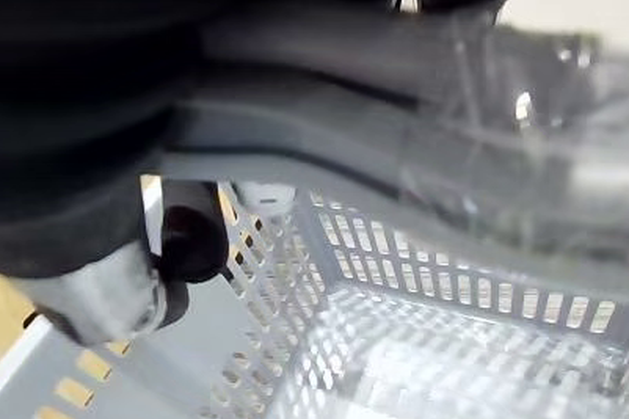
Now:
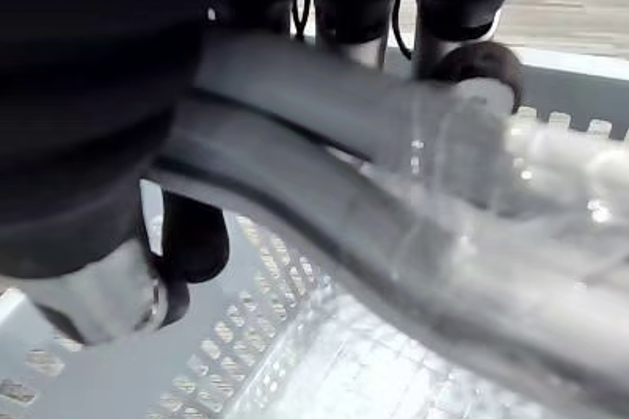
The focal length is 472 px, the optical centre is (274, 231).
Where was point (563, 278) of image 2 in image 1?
moved
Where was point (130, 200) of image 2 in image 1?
on the gripper
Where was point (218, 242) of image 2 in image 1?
on the gripper
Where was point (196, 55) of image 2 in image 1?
on the gripper
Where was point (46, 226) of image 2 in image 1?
on the gripper
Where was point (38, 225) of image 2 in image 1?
on the gripper
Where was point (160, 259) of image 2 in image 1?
on the gripper
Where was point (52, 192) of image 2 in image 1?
on the gripper
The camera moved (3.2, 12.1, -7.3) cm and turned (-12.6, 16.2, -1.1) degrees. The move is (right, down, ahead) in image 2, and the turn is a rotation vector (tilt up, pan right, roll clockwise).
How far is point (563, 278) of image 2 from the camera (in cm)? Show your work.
Same point in image 1: it moved, so can't triangulate
Depth ≈ 7.1 cm
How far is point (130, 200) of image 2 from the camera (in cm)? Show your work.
Same point in image 1: it moves with the camera, so can't triangulate
Depth ≈ 7.4 cm
